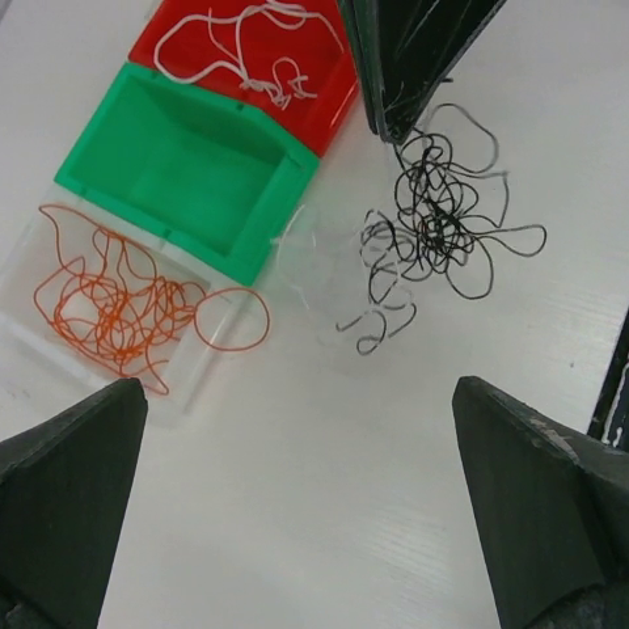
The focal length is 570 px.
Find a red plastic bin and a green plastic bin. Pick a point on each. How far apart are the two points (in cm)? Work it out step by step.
Red plastic bin: pixel (309, 118), depth ≈ 44.9 cm
Green plastic bin: pixel (186, 163), depth ≈ 52.4 cm
Gap across the image ≈ 11.5 cm
Depth gap = 52.4 - 44.9 = 7.5 cm
Total distance = sqrt(gap across the image^2 + depth gap^2) = sqrt(11.5^2 + 7.5^2) = 13.7 cm
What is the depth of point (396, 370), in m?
0.43
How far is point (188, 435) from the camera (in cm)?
46.5
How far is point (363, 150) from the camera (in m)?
0.48
